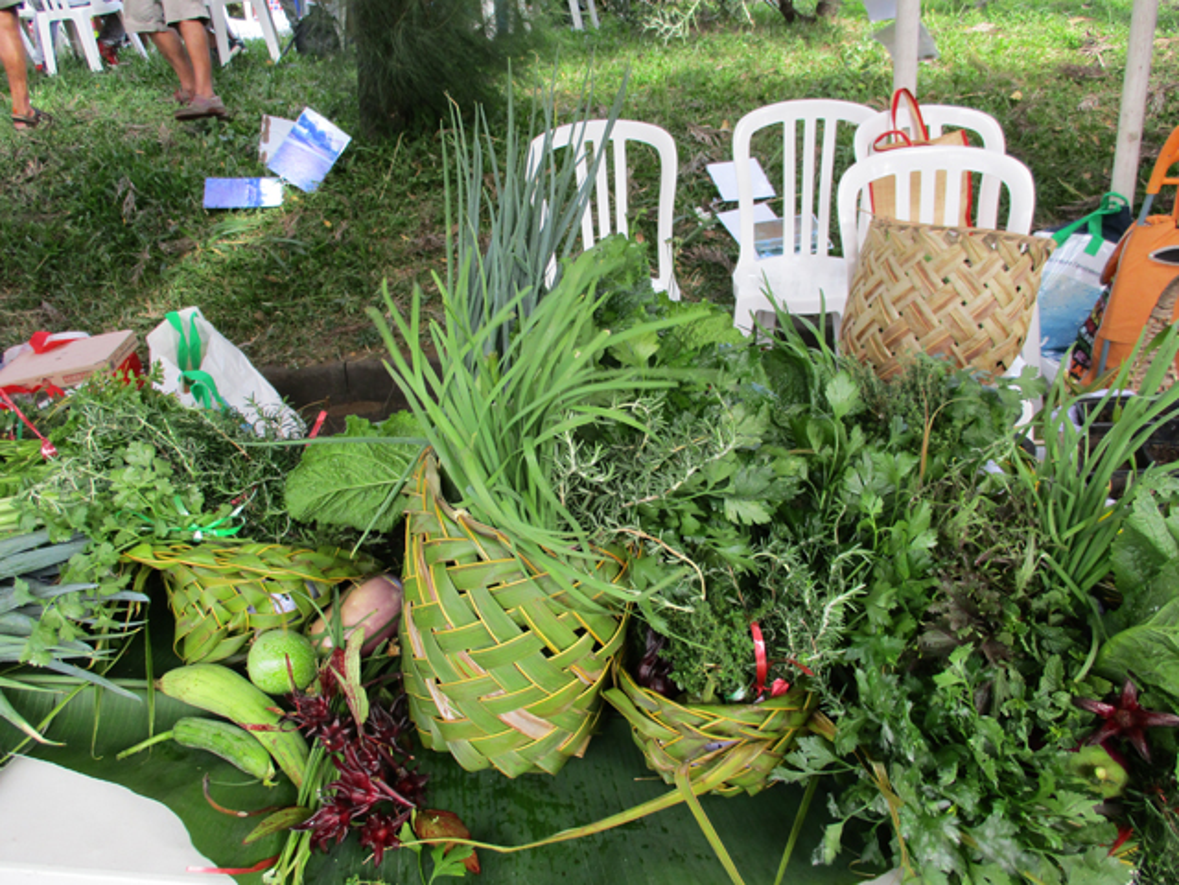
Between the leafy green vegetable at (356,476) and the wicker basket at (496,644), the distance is 33.0 cm.
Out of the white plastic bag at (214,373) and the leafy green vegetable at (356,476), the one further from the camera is the white plastic bag.
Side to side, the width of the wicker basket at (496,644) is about 22.6 cm.
